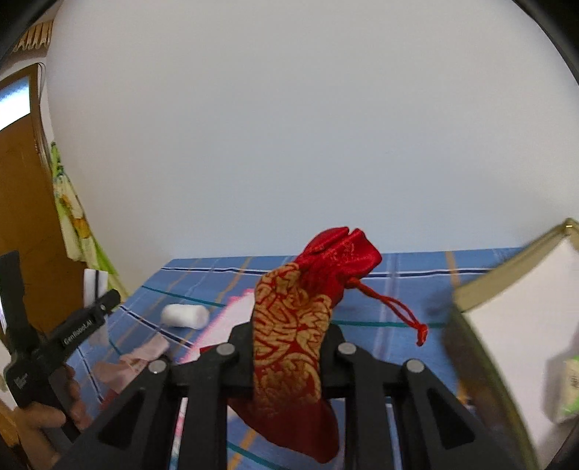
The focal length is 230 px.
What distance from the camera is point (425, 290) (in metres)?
0.27

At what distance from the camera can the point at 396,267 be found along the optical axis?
0.33 meters

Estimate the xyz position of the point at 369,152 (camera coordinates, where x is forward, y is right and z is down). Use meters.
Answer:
(0.303, 0.118, -0.123)

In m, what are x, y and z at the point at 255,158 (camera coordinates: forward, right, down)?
(0.375, -0.058, -0.133)

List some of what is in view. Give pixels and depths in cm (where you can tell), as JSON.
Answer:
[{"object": "small white roll", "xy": [185, 316]}, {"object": "green pack", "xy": [571, 384]}, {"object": "open box", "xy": [519, 329]}, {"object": "red drawstring pouch", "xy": [291, 329], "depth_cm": 7.8}, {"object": "checked cloth", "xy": [401, 292], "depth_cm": 28.0}]

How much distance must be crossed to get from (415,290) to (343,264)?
0.767 ft

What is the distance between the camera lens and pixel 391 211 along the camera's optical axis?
33.3 centimetres

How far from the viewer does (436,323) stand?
21.4cm

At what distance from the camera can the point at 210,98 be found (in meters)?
0.34

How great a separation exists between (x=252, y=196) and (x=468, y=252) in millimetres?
406

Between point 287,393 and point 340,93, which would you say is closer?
point 287,393

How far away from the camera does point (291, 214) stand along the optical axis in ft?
1.32

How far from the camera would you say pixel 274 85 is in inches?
11.67

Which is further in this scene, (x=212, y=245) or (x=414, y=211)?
(x=212, y=245)

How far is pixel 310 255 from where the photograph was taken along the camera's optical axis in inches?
4.24

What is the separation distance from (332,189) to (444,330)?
0.26 meters

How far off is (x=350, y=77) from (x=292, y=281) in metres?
0.30

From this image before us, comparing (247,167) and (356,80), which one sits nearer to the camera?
(356,80)
